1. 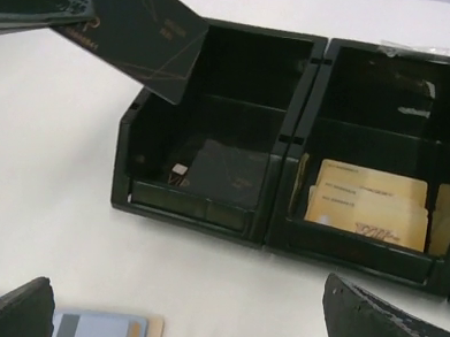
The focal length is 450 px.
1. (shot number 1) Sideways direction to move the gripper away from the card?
Right
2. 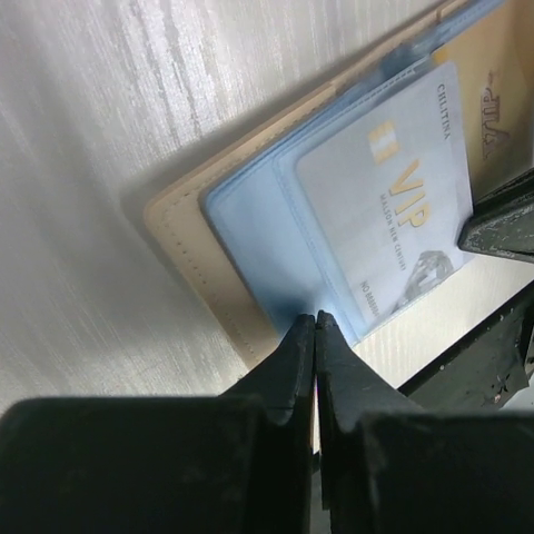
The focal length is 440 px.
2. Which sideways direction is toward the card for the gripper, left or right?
Right
